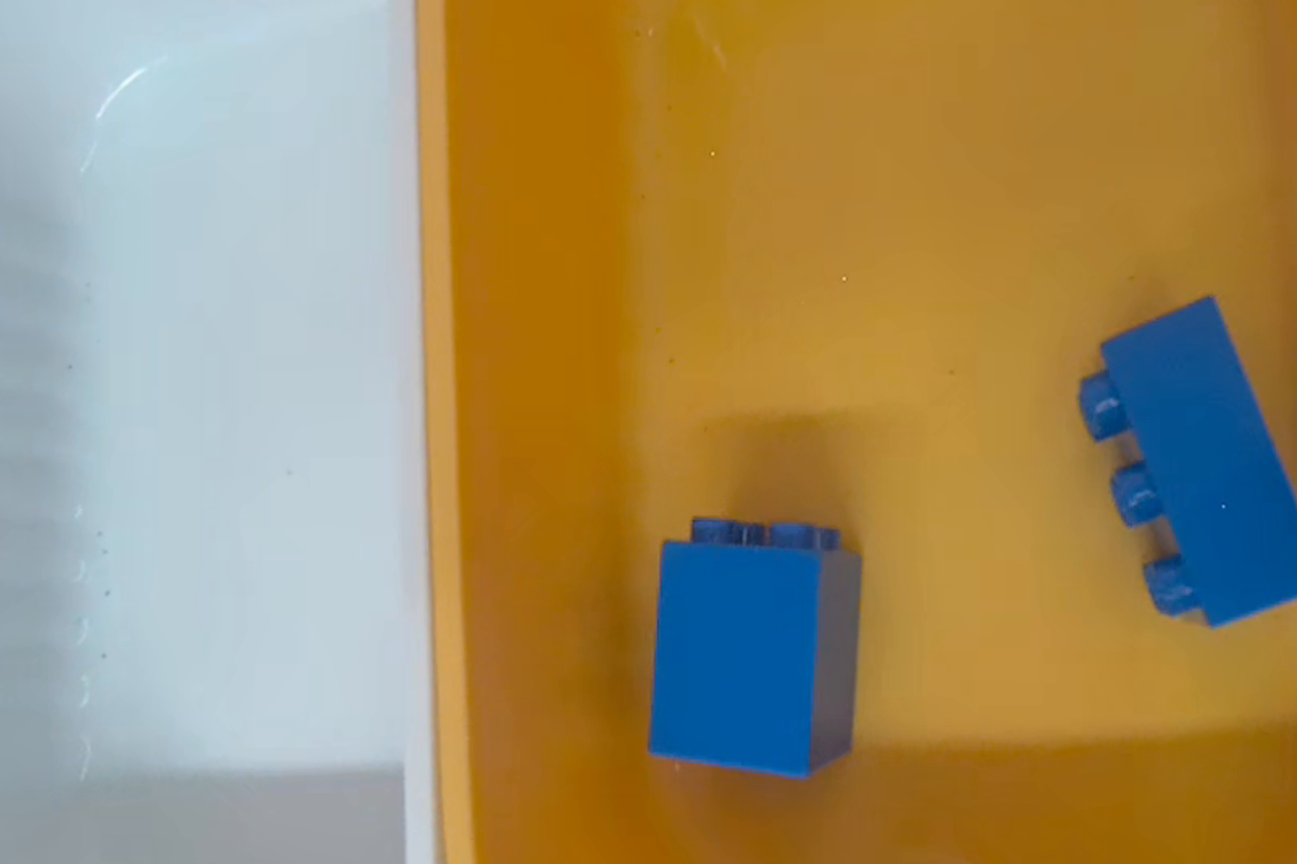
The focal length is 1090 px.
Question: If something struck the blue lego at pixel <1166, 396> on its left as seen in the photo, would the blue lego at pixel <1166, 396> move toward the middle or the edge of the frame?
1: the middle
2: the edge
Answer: 2: the edge

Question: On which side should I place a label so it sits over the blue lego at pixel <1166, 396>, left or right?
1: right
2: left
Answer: 1: right

